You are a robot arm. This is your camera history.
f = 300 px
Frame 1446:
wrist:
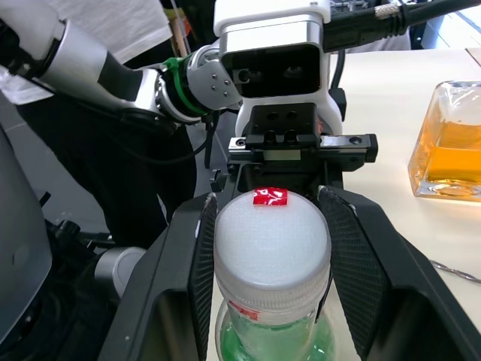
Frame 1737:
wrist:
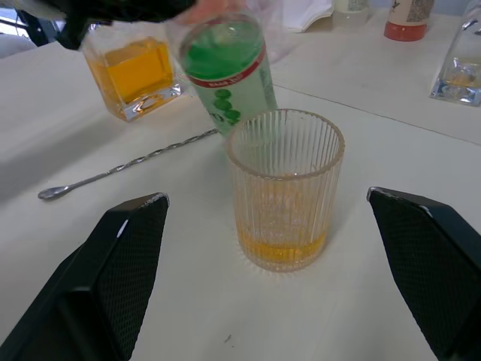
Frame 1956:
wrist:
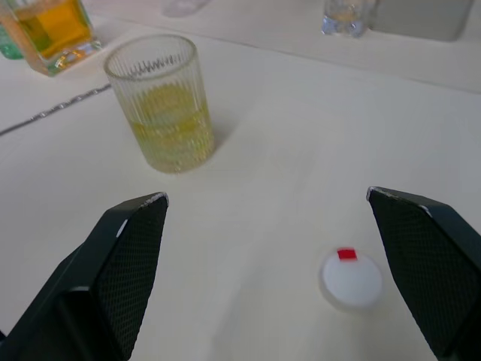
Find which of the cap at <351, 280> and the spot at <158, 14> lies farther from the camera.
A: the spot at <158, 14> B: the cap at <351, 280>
A
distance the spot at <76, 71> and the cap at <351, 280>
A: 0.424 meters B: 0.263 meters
A
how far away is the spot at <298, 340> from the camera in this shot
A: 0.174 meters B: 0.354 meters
A
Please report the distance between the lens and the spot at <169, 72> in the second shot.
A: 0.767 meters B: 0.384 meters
B
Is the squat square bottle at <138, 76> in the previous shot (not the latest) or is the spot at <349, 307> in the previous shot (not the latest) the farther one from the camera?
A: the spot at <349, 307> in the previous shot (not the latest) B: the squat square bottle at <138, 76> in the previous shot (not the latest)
B
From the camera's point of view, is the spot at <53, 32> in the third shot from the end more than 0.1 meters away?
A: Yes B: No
A
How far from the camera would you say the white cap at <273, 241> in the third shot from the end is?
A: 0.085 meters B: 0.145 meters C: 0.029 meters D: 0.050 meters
A
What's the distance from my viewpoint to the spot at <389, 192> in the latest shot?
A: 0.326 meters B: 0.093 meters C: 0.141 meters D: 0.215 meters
B
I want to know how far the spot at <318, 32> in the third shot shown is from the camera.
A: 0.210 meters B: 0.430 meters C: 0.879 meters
B
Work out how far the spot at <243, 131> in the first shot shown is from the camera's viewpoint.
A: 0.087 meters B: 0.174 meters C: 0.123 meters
B
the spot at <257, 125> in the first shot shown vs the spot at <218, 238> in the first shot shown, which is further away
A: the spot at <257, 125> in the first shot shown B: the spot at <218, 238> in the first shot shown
A
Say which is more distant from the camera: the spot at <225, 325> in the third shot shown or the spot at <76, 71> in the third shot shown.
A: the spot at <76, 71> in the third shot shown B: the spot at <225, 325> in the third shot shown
A
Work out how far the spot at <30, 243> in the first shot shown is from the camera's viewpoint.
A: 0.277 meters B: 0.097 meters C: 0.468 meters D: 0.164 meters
A
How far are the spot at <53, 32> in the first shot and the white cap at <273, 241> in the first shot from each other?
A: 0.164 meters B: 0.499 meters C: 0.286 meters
C
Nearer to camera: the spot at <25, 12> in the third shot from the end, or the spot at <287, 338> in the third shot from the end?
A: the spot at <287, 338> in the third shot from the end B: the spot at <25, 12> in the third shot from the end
A
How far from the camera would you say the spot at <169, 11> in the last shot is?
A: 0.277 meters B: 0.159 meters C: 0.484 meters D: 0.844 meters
C
